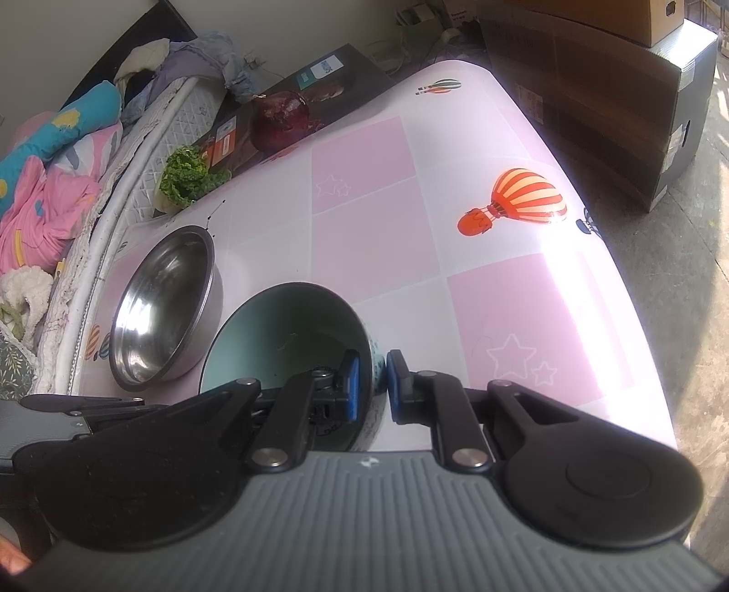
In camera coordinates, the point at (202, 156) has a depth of 65 centimetres.
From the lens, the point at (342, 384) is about 11 centimetres away.
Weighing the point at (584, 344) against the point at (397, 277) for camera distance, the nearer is the point at (584, 344).
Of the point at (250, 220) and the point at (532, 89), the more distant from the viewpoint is the point at (532, 89).
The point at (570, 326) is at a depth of 17 centimetres.
